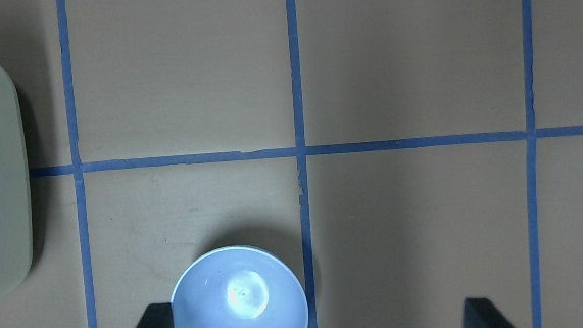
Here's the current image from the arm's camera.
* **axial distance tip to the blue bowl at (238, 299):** 33.7 centimeters
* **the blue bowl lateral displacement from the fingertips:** 5.8 centimeters left
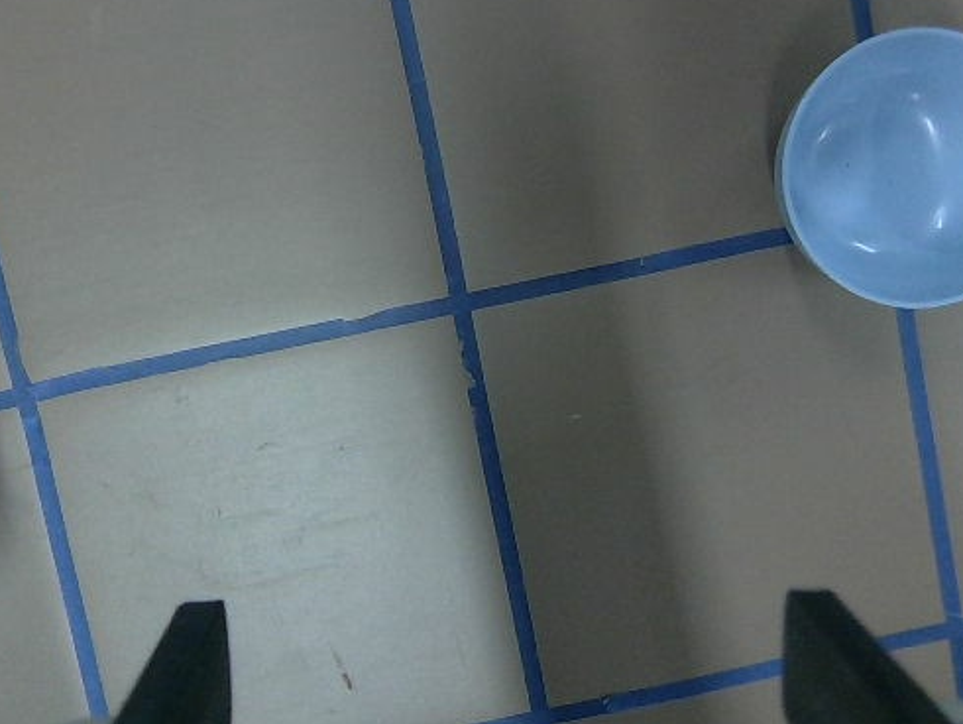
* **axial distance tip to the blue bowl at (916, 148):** 34.0 centimeters
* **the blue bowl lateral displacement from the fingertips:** 24.4 centimeters right
